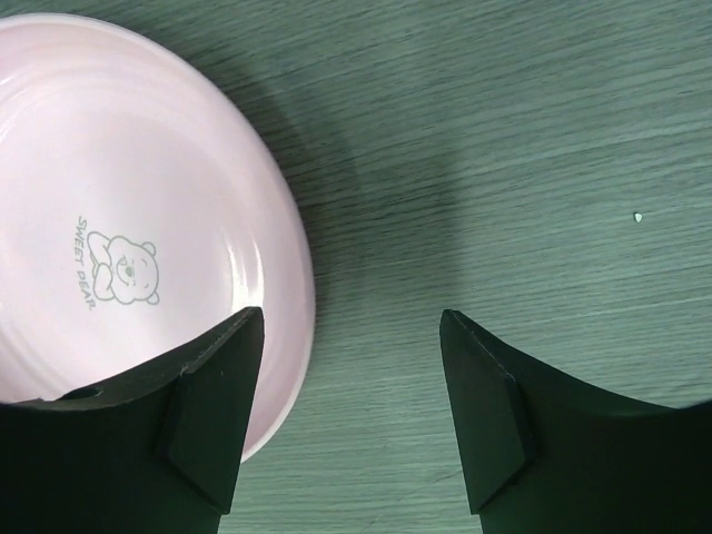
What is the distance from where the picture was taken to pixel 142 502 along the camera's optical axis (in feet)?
0.236

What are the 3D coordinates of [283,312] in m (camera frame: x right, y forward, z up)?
(-0.031, 0.181, -0.019)

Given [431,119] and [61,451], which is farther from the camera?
[431,119]

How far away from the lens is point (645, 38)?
14.3 cm

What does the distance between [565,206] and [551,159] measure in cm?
1.8

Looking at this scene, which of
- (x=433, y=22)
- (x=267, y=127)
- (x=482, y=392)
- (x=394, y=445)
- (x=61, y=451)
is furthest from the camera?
(x=394, y=445)

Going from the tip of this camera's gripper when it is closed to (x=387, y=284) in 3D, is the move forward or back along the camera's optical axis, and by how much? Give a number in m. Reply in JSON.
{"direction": "forward", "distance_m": 0.033}

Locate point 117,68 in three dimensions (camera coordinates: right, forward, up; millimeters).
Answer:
(-90, 162, 74)

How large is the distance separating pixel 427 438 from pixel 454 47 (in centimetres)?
16.4

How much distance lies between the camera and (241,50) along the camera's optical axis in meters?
0.167

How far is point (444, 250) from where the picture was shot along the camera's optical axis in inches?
6.86

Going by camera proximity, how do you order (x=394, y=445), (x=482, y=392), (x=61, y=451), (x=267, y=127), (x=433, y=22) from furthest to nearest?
(x=394, y=445), (x=267, y=127), (x=433, y=22), (x=482, y=392), (x=61, y=451)

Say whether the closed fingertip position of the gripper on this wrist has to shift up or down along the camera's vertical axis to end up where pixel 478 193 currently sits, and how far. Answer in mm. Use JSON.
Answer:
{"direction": "up", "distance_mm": 46}

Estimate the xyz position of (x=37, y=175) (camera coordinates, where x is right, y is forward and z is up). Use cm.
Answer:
(-13.8, 18.5, 3.9)

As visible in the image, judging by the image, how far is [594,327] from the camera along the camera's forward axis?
172 mm

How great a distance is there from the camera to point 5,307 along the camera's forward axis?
0.682ft

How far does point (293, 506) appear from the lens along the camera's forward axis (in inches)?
8.90

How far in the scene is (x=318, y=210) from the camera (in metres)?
0.179

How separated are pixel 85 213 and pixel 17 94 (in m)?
0.051

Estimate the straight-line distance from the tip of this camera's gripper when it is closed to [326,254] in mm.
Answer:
43

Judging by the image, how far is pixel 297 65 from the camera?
16.5cm

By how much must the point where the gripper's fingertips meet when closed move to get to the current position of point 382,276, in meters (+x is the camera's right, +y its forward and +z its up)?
(0.013, 0.033, 0.014)

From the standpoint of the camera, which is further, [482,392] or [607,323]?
[607,323]

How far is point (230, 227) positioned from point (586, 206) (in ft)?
0.454

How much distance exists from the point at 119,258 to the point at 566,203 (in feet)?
0.615

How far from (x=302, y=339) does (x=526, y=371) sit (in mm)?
106

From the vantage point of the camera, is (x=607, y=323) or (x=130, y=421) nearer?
(x=130, y=421)
